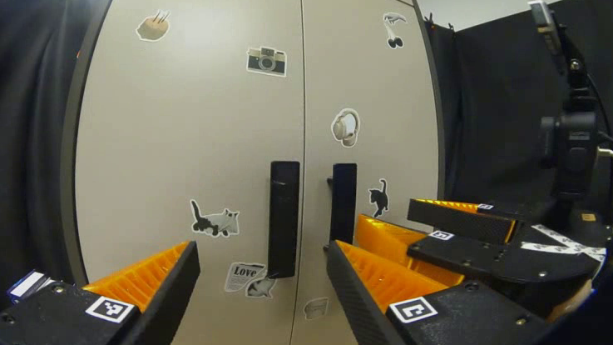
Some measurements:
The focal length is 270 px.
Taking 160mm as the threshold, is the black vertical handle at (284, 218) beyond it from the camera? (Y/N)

Y

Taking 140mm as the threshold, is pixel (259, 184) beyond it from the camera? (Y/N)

Y

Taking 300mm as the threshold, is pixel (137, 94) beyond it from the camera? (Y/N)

N

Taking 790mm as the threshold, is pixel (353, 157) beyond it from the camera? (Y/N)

N

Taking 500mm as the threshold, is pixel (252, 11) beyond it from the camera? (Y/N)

N

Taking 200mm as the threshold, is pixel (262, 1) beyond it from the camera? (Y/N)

Y

